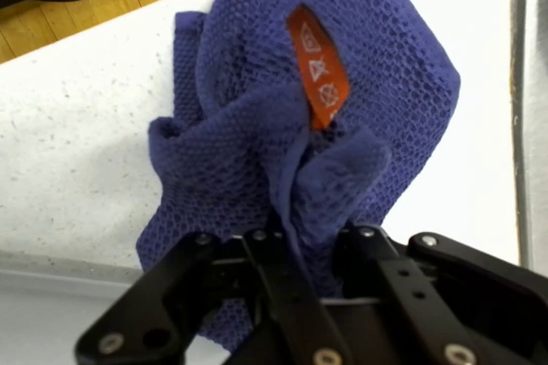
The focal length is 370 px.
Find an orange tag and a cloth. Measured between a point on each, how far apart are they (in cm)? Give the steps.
Orange tag: pixel (324, 77), depth: about 14.8 cm
Cloth: pixel (243, 162), depth: about 14.5 cm
Difference across the image: about 4.7 cm
Depth difference = 14.8 - 14.5 = 0.3 cm
Total distance = sqrt(difference across the image^2 + depth difference^2) = sqrt(4.7^2 + 0.3^2) = 4.7 cm
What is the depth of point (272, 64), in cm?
15.1
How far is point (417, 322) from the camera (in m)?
0.08
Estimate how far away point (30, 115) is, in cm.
19.0
